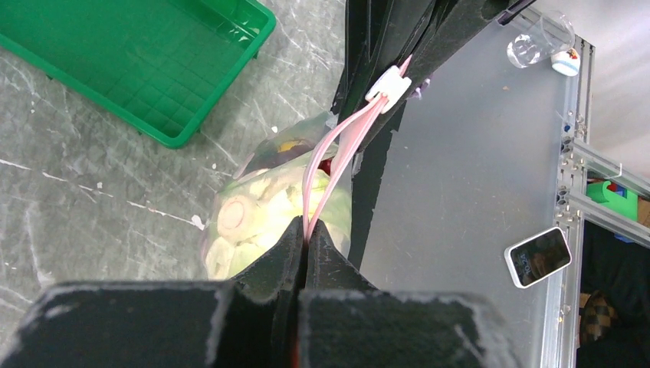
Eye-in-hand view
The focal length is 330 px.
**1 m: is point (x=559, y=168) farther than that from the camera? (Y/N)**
N

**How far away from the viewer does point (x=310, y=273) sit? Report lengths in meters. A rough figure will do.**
~0.09 m

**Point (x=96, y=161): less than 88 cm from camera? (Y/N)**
Y

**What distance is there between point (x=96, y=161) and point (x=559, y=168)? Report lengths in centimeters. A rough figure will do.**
~84 cm

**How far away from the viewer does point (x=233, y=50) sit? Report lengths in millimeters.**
~509 mm

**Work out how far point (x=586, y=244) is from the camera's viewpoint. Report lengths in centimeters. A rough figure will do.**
~86 cm

